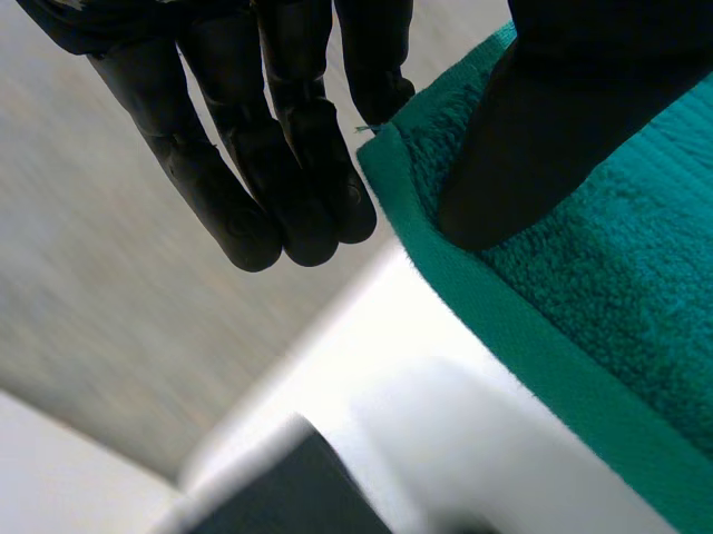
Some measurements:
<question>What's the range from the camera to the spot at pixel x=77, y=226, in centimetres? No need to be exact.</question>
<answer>The spot at pixel x=77, y=226 sits about 50 centimetres away.</answer>
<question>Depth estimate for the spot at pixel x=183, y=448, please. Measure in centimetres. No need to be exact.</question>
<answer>The spot at pixel x=183, y=448 sits about 60 centimetres away.</answer>
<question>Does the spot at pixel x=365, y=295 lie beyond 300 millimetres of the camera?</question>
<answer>Yes.</answer>
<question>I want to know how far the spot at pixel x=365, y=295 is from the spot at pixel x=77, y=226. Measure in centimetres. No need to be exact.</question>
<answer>It's about 36 centimetres.</answer>
